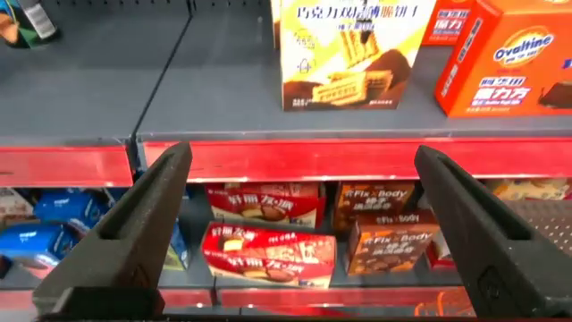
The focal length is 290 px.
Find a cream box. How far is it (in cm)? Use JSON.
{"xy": [348, 45], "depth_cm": 25.9}
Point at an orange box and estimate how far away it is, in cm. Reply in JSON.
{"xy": [505, 54], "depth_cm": 24.9}
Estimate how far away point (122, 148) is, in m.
0.275
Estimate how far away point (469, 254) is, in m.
0.086
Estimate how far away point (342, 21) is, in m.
0.245
